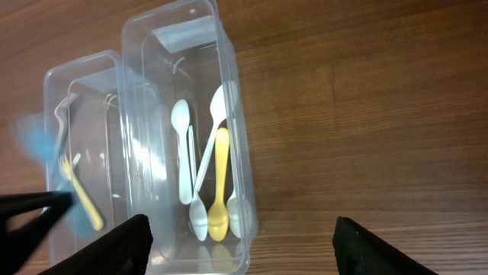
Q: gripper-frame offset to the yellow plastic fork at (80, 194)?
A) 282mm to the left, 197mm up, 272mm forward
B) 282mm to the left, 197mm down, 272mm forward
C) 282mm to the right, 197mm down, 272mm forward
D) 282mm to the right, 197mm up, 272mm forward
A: B
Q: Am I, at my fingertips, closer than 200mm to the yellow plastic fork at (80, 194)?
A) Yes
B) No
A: B
